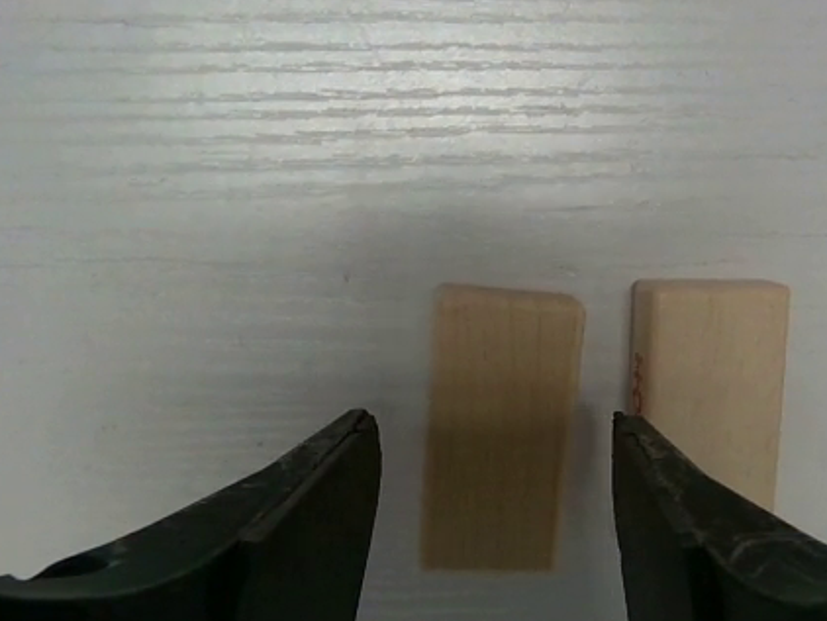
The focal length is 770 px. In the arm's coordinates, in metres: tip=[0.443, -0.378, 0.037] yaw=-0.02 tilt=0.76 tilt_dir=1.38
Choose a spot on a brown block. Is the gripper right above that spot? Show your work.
Brown block: at (506, 345)
Spot straight below the gripper: (489, 423)
Gap right in the picture ≈ 0.004 m
Gap up in the picture ≈ 0.016 m
Picture right, in the arm's axes = (cos(yaw), sin(yaw)) = (cos(-0.02), sin(-0.02)) = (1.000, -0.020)
Picture up, in the arm's axes = (-sin(yaw), cos(yaw)) = (0.020, 1.000)
Move = gap right × picture right + gap up × picture up = 0.004 × (1.000, -0.020) + 0.016 × (0.020, 1.000) = (0.004, 0.016) m
Goal = tip + move = (0.443, -0.378) + (0.004, 0.016) = (0.447, -0.362) m
Length of the move = √(0.004² + 0.016²) = 0.016 m
Lined up (within 0.02 m)? 0.016 < 0.02, so yes
